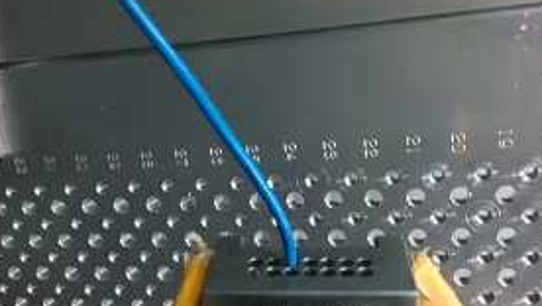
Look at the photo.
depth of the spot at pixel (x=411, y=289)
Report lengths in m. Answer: 0.106 m
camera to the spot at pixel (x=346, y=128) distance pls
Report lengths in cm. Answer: 28.1 cm
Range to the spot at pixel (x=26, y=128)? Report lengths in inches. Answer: 13.3 in
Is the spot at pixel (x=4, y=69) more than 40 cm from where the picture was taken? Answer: nope
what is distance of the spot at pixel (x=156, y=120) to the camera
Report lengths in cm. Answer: 31.1 cm
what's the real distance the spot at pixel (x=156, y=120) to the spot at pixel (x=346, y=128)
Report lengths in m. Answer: 0.100 m
